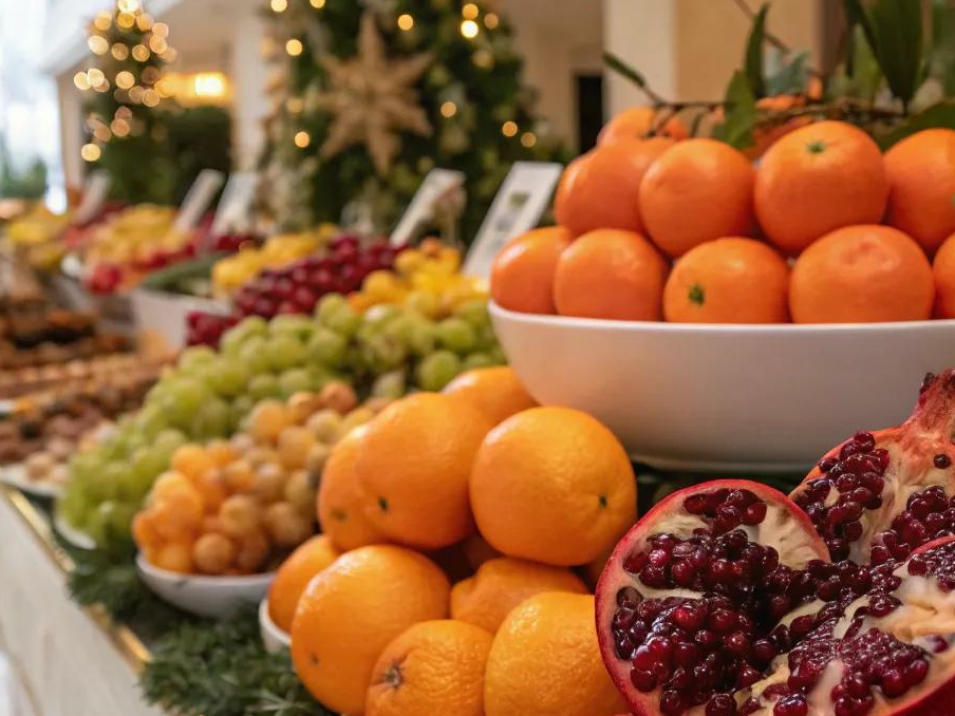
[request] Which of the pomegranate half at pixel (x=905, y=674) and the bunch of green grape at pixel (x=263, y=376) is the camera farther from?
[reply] the bunch of green grape
